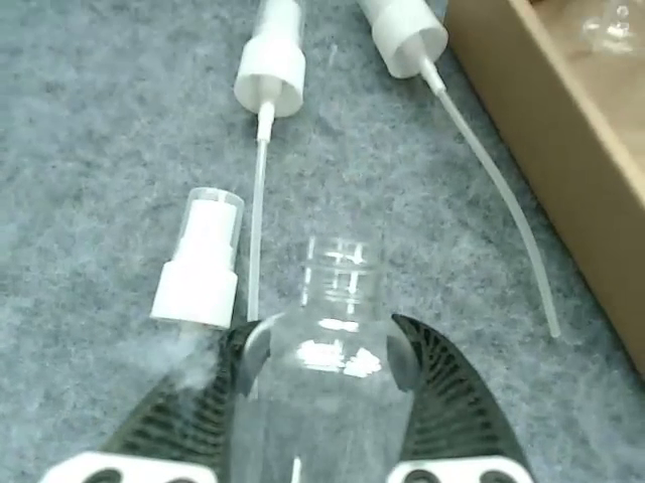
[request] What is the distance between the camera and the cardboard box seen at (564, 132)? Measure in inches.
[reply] 5.2in
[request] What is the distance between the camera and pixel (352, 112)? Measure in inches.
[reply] 6.6in
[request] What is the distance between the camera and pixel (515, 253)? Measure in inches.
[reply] 6.1in
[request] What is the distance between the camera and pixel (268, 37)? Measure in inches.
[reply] 6.0in
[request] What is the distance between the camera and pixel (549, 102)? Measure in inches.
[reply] 5.3in
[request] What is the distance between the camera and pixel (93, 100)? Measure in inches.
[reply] 6.5in
